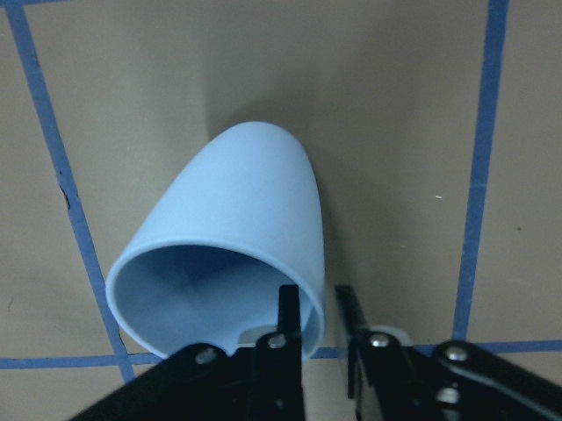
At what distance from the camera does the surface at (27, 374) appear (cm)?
30.8 cm

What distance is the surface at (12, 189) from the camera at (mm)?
245 mm

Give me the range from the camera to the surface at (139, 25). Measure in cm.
20.5 cm

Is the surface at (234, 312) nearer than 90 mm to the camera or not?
No

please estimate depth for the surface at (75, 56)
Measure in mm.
212 mm

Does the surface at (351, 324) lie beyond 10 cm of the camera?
Yes

